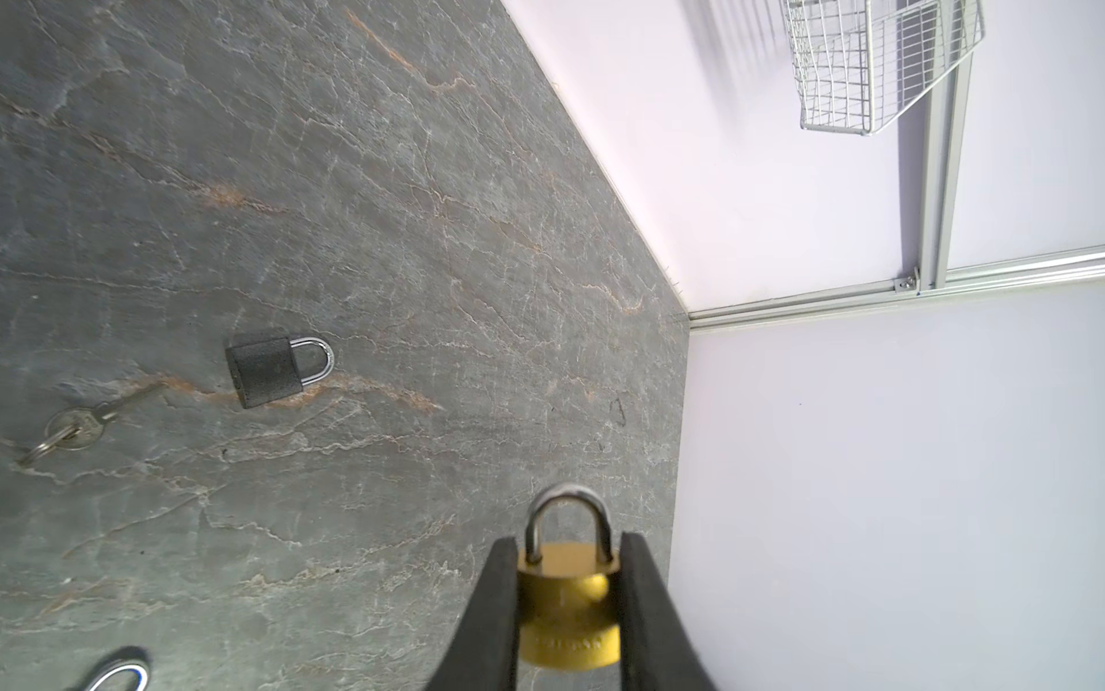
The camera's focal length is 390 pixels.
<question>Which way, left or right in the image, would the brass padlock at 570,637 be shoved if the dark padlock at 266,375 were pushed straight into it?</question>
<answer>right</answer>
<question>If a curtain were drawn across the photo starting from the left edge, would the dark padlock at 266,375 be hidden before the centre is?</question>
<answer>yes</answer>
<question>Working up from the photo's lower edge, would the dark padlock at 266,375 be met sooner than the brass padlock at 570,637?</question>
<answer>no</answer>
